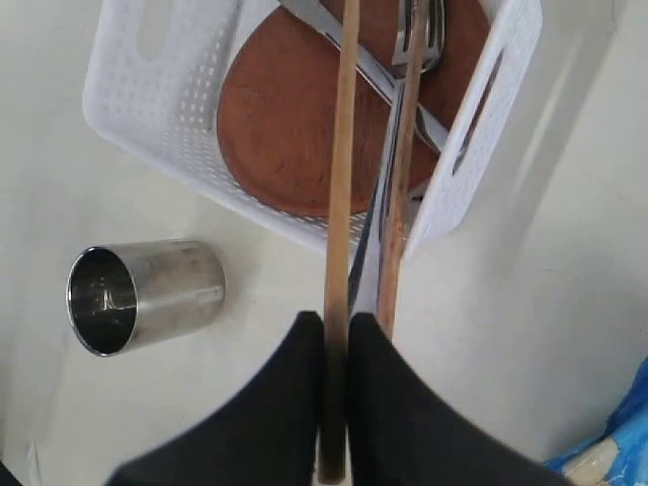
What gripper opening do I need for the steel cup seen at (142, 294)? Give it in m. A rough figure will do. 0.06 meters
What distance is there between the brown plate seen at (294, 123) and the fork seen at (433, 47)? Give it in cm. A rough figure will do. 8 centimeters
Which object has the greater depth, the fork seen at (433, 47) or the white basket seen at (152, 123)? the white basket
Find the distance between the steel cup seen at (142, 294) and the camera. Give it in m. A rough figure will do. 0.28 meters
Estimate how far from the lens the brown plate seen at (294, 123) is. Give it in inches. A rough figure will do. 11 inches
